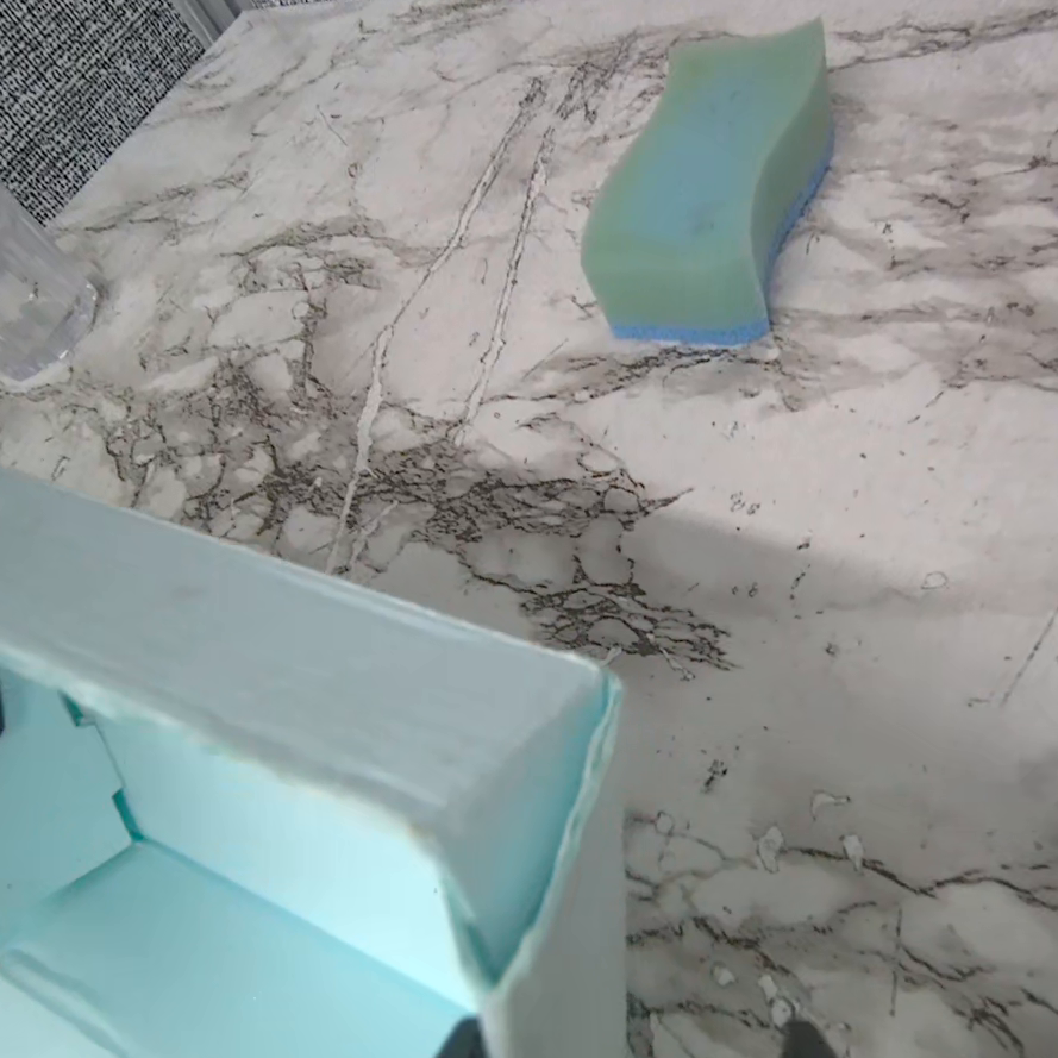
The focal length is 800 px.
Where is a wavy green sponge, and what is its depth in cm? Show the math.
Pixel: (712, 186)
Edges: (655, 338), (763, 37)
Span in pixels = sqrt((763 - 655)**2 + (338 - 37)**2) = 320 px
Physical span ~ 11.0 cm
Depth = focal length * physical span / span in pixels = 800 * 11.0 / 320 = 27.5 cm
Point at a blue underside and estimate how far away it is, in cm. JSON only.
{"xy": [751, 330], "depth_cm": 25.6}
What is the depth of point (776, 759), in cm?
19.6
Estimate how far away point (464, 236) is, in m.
0.347
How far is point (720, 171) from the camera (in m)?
0.255
